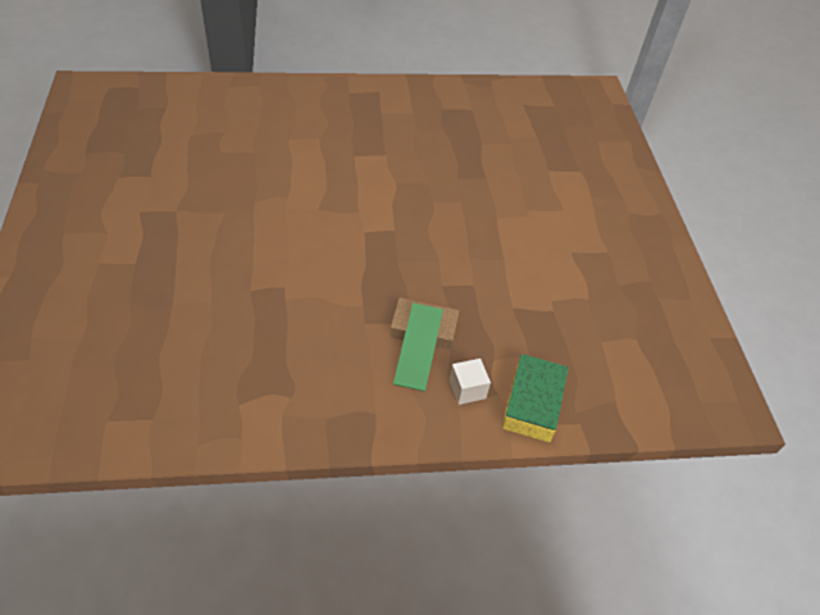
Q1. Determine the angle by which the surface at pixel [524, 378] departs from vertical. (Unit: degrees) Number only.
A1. 90

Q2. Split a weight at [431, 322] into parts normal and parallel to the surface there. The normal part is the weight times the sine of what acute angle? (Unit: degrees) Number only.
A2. 74

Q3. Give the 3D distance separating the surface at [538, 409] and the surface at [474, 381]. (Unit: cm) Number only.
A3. 8.8

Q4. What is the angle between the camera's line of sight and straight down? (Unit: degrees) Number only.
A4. 39

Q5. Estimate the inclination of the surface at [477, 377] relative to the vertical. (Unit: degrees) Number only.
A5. 89

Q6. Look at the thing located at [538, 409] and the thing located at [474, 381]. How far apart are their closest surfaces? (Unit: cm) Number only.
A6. 2.9

